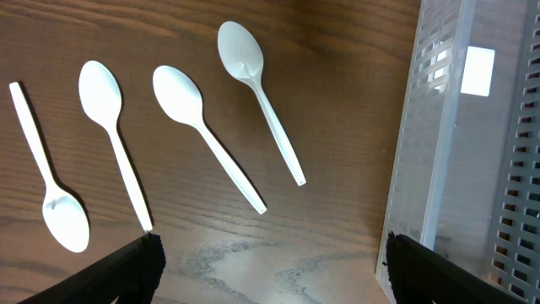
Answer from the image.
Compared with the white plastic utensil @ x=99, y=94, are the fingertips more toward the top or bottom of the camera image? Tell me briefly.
The fingertips are closer to the bottom edge than the white plastic utensil @ x=99, y=94.

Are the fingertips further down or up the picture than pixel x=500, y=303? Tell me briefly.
In the picture, the fingertips appear further up.

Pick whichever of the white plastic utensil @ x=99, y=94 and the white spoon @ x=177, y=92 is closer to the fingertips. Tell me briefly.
That would be the white spoon.

